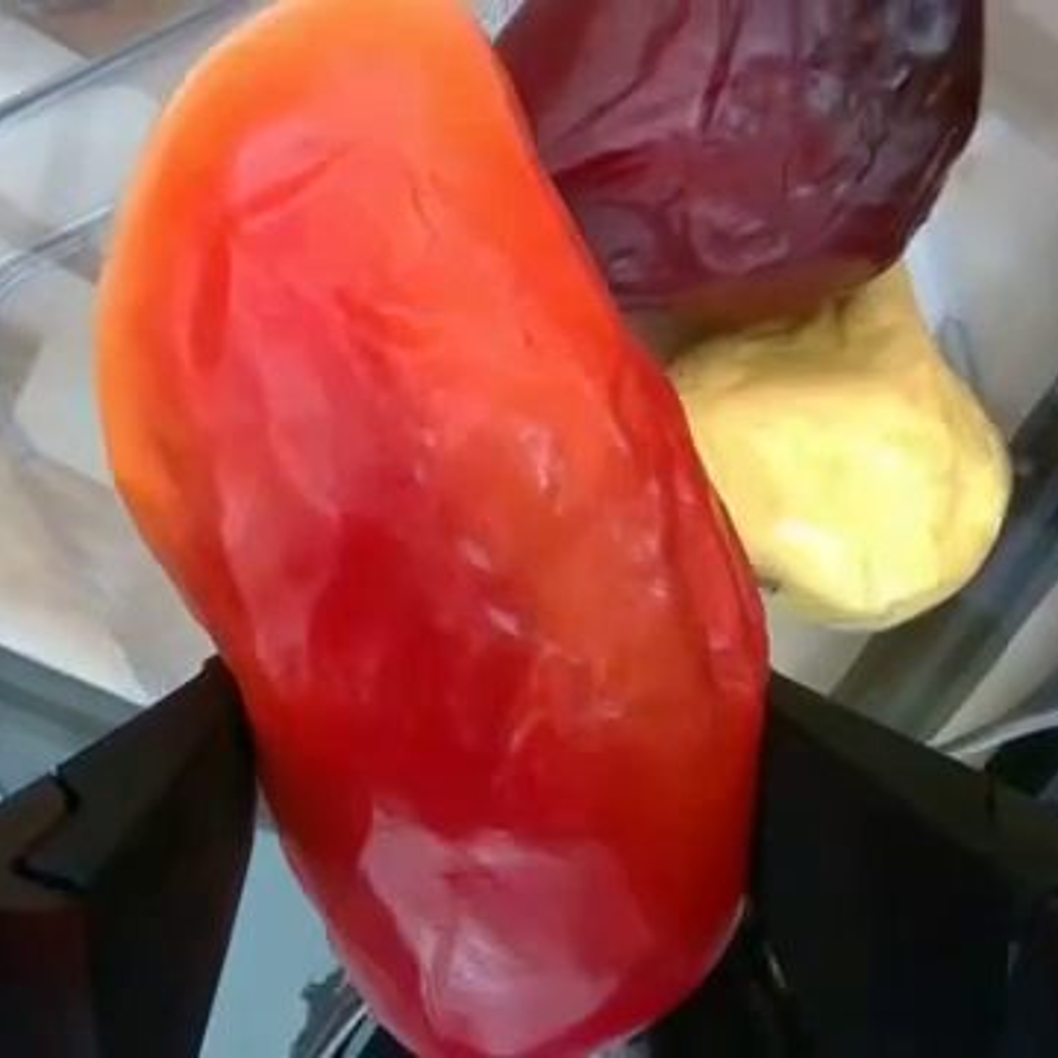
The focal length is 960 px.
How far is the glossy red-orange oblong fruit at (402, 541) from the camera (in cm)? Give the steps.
True size ≈ 4.8 cm
Opposite edges: (208, 631), (681, 414)
Apparent size = √((681 - 208)² + (631 - 414)²) = 520 px
Depth = focal length × true size / apparent size = 960 × 4.8 / 520 = 8.9 cm
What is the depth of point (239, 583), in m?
0.09
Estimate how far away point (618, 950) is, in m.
0.09
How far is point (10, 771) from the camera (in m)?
0.26
